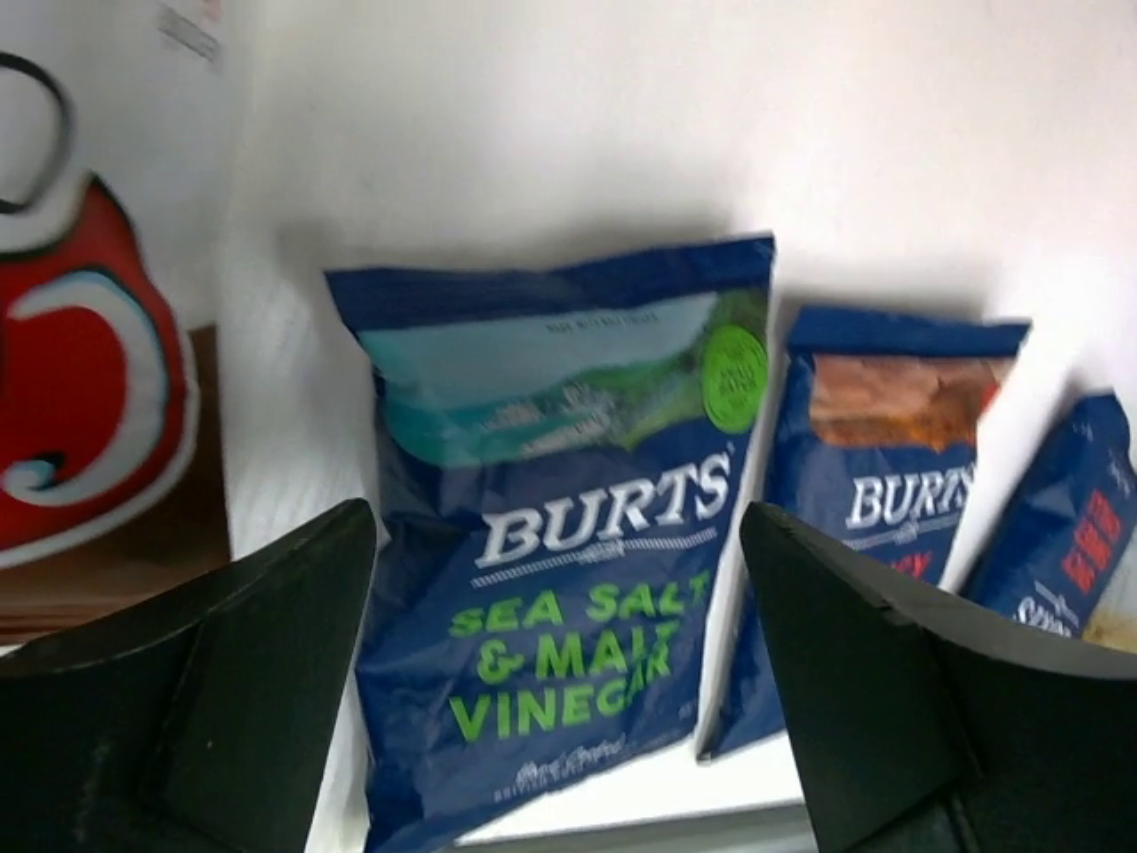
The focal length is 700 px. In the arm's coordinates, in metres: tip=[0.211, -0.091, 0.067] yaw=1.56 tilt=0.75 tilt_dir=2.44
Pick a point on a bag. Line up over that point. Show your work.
Bag: at (565, 413)
Spot straight below the gripper: (517, 488)
Offset right in the picture ~ 0.012 m
Offset up in the picture ~ 0.018 m
Picture right, in the arm's axes = (cos(yaw), sin(yaw)) = (cos(1.56), sin(1.56)) = (0.011, 1.000)
Picture up, in the arm's axes = (-sin(yaw), cos(yaw)) = (-1.000, 0.011)
Move = offset right * picture right + offset up * picture up = 0.012 * (0.011, 1.000) + 0.018 * (-1.000, 0.011) = (-0.018, 0.012) m
Target = tip + move = (0.211, -0.091) + (-0.018, 0.012) = (0.193, -0.079) m
Length of the move = sqrt((-0.018)**2 + 0.012**2) = 0.022 m
Already lined up (within 0.02 m)? 0.022 >= 0.02, so no
